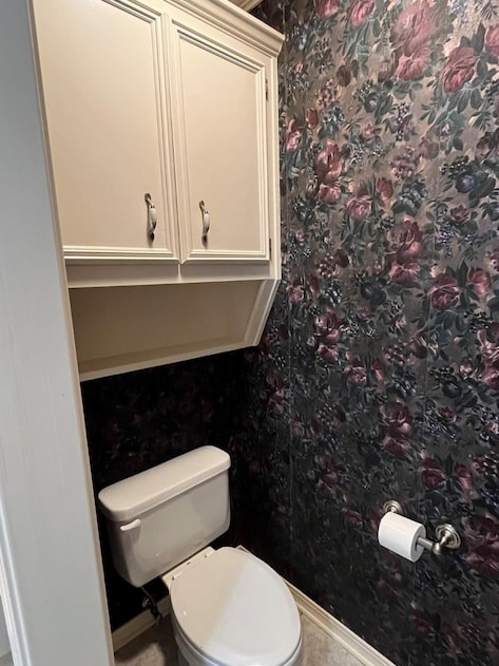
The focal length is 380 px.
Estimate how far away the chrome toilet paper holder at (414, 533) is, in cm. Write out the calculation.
Edges: (382, 515), (459, 547)
Real size ~ 24.6 cm
Size in pixels = sqrt((459 - 382)**2 + (547 - 515)**2) = 83 px
Distance = focal length * real size / size in pixels = 380 * 24.6 / 83 = 112.6 cm
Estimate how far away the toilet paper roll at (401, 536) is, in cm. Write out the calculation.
Edges: (378, 527), (423, 548)
Real size ~ 15.2 cm
Size in pixels = sqrt((423 - 378)**2 + (548 - 527)**2) = 50 px
Distance = focal length * real size / size in pixels = 380 * 15.2 / 50 = 115.5 cm
